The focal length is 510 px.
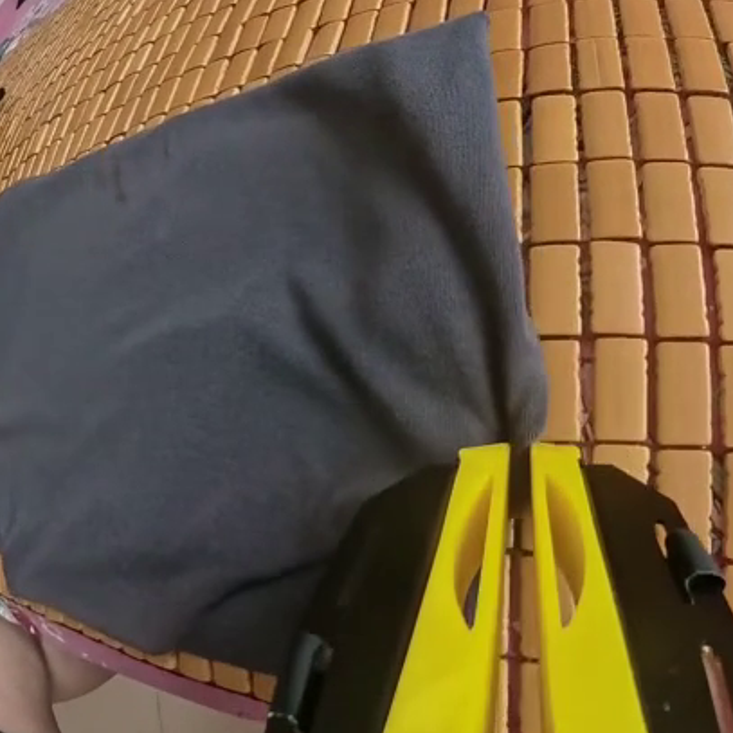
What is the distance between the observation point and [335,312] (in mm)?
207

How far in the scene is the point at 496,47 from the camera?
0.23m

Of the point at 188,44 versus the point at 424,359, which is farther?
the point at 188,44

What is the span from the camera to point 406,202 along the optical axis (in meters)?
0.20

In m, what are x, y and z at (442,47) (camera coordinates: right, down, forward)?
(0.025, -0.143, 0.207)

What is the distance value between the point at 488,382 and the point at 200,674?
0.637 ft

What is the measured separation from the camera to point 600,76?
0.20 m

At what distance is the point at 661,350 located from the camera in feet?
0.53

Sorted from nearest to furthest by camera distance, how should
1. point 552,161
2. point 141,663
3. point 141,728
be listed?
point 552,161, point 141,663, point 141,728

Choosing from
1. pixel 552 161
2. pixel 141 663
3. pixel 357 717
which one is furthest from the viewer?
pixel 141 663

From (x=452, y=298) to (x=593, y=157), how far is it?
0.294ft

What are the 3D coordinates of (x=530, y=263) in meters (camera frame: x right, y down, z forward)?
(0.062, -0.042, 0.192)

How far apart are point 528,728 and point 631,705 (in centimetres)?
13.1

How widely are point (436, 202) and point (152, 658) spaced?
0.26 m

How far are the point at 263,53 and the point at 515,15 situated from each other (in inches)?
6.85

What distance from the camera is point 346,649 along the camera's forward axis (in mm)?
70

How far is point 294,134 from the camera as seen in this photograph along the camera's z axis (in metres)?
0.24

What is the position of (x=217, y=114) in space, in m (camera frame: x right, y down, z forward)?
(-0.089, -0.139, 0.270)

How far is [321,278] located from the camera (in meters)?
0.21

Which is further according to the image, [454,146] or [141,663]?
[141,663]

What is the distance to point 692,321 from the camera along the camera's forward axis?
158 mm

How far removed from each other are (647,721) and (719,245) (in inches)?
7.02

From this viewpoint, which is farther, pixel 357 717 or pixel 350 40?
pixel 350 40
